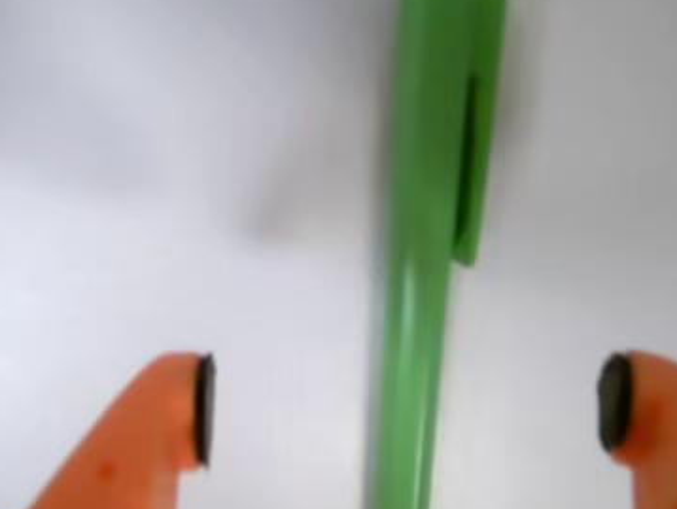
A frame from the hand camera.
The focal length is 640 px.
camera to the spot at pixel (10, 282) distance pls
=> About 3.1 inches.
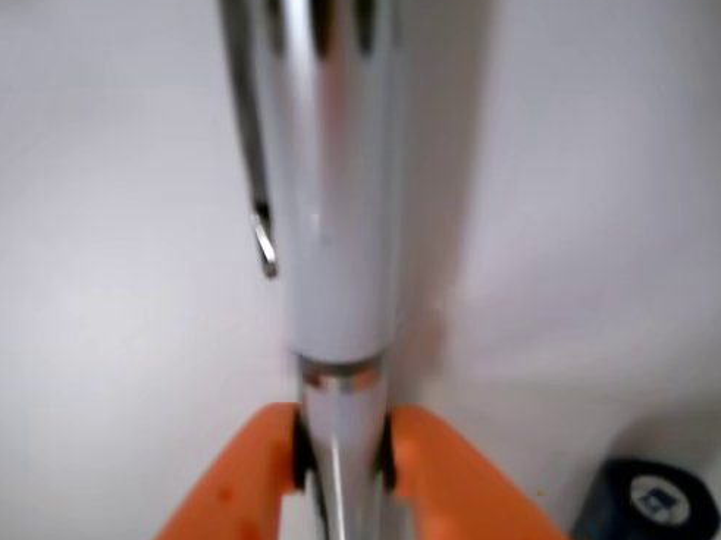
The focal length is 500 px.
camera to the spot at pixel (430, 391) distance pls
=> About 3.0 inches.
